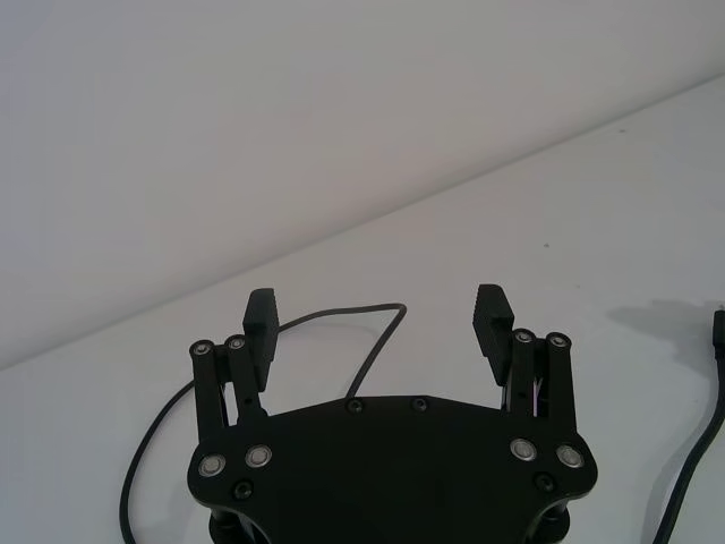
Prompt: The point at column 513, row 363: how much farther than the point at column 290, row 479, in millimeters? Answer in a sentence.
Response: Taking the point at column 290, row 479 as the reference, the point at column 513, row 363 is farther away by 45 millimetres.

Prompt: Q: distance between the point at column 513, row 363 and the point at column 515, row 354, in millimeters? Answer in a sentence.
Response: Measured point to point, the point at column 513, row 363 and the point at column 515, row 354 are 4 millimetres apart.

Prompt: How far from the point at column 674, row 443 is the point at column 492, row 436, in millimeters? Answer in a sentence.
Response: Measured in 3D, the distance from the point at column 492, row 436 to the point at column 674, row 443 is 200 millimetres.

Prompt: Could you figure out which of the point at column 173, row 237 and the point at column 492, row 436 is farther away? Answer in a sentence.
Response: Measured from the camera, the farther of the point at column 173, row 237 and the point at column 492, row 436 is the point at column 173, row 237.

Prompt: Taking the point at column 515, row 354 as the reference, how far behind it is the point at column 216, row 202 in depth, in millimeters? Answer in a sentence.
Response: Compared with the point at column 515, row 354, the point at column 216, row 202 is farther from the lens by 330 millimetres.

